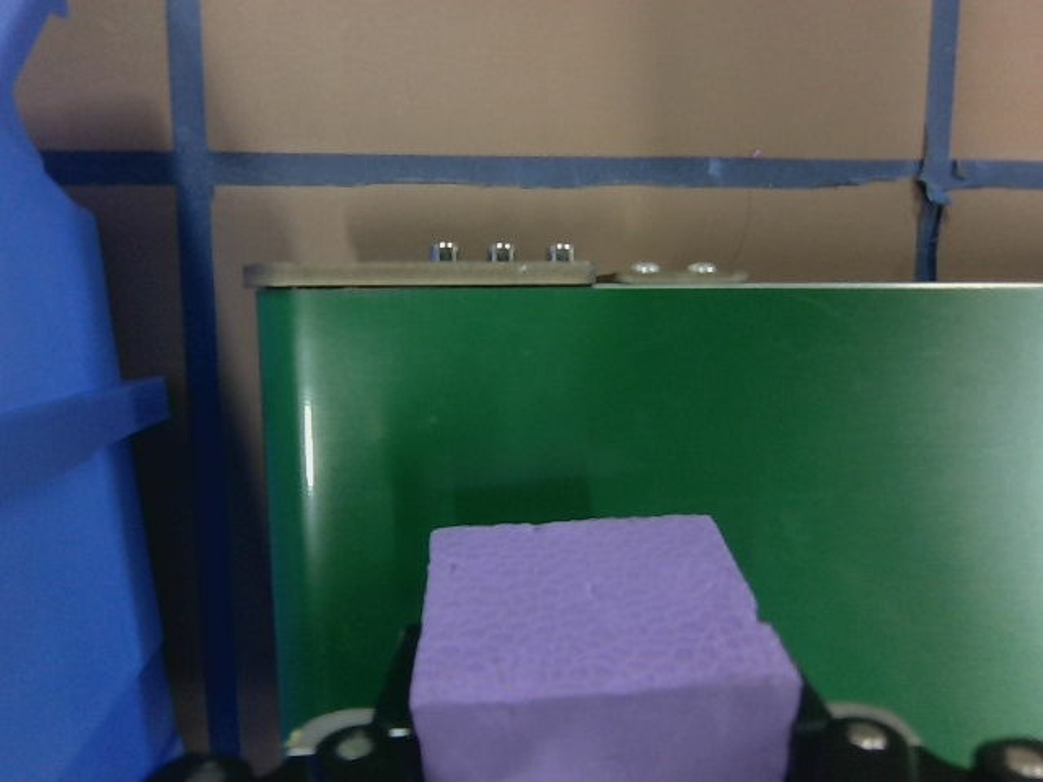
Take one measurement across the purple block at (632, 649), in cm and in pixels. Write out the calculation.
Physical size: about 5.8 cm
Endpoints: (419, 649), (783, 649)
Apparent size = 783 - 419 = 364 px
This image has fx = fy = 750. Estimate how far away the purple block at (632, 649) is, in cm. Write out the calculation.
Distance = focal length * physical size / apparent size = 750 * 5.8 / 364 = 12.0 cm
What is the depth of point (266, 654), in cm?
25.2
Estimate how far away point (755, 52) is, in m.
0.241
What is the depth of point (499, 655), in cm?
12.1
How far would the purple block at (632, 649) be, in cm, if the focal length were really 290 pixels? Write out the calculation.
Distance = focal length * physical size / apparent size = 290 * 5.8 / 364 = 4.6 cm
